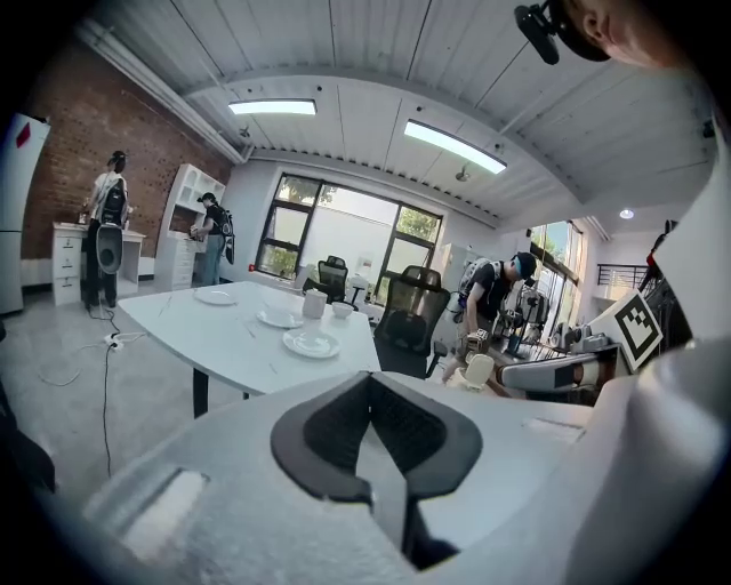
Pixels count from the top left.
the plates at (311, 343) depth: 43 cm
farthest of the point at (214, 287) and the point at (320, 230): the point at (320, 230)
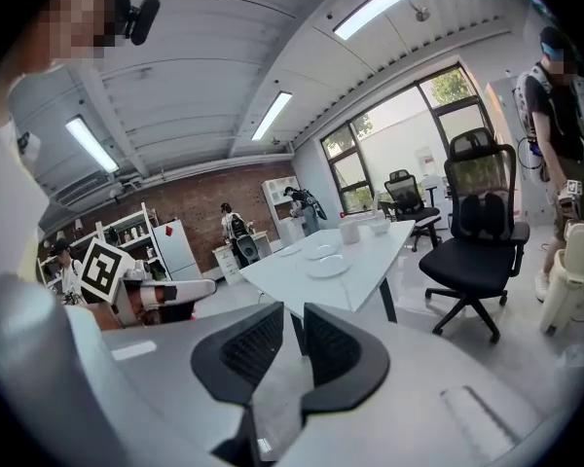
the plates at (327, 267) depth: 49 cm
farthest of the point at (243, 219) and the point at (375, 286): the point at (243, 219)
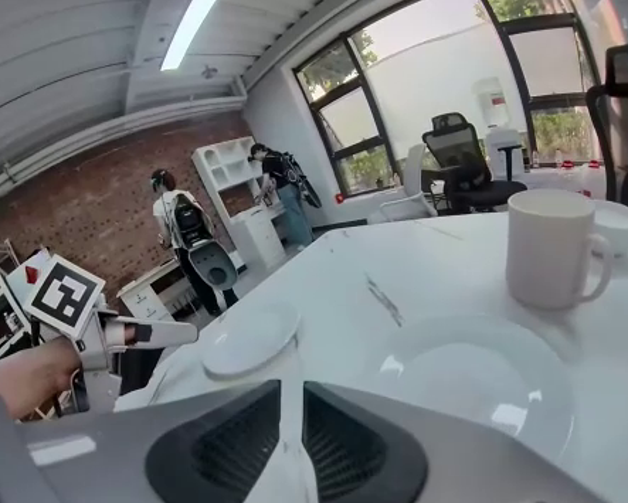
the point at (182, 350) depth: 30 cm
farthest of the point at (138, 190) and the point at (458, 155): the point at (138, 190)
